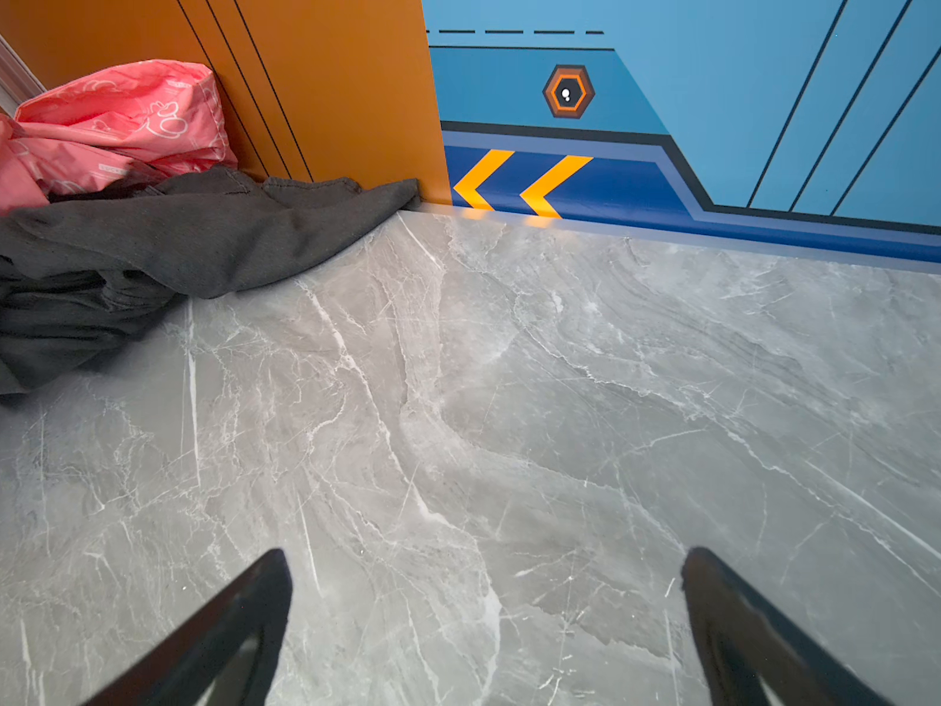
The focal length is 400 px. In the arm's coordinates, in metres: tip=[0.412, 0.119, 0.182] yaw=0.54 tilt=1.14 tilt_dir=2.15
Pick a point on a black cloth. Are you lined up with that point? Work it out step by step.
Black cloth: at (58, 280)
Where the gripper would land if lowered vertically: (510, 631)
Error right in the picture ≈ -0.362 m
Error up in the picture ≈ 0.223 m
Picture right, in the arm's axes = (cos(yaw), sin(yaw)) = (cos(0.54), sin(0.54)) = (0.858, 0.514)
Picture up, in the arm's axes = (-sin(yaw), cos(yaw)) = (-0.514, 0.858)
Move = error right * picture right + error up * picture up = -0.362 * (0.858, 0.514) + 0.223 * (-0.514, 0.858) = (-0.425, 0.005) m
Target = tip + move = (0.412, 0.119) + (-0.425, 0.005) = (-0.013, 0.124) m
Distance to move = sqrt((-0.425)^2 + 0.005^2) = 0.425 m
Lined up (within 0.02 m)? 0.425 >= 0.02, so no
